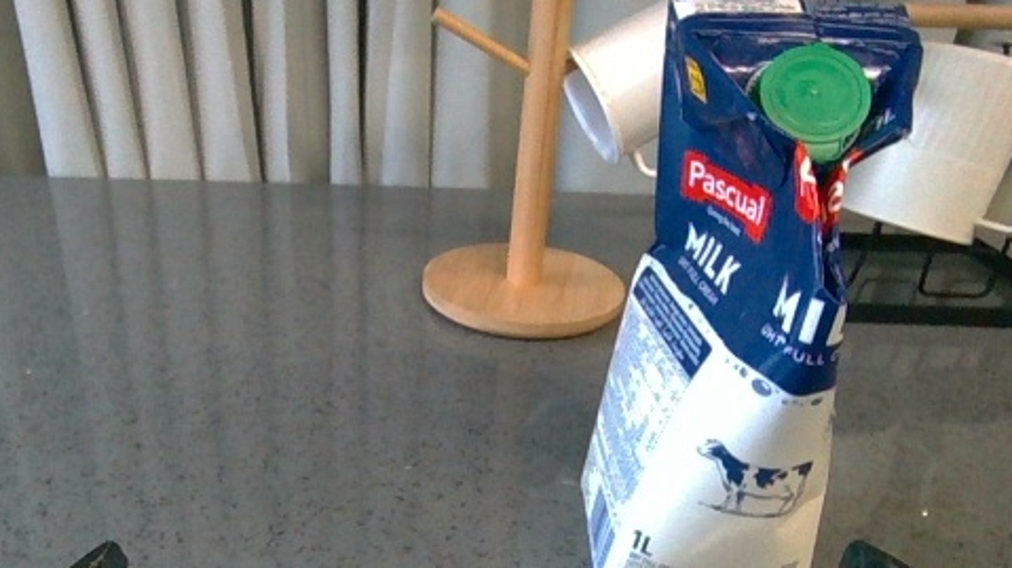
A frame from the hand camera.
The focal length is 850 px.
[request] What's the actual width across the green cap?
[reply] Maybe 3.0 cm.
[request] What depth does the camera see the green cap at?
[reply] The green cap sits about 23.2 cm away.
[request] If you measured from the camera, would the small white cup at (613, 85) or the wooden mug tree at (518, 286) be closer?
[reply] The small white cup.
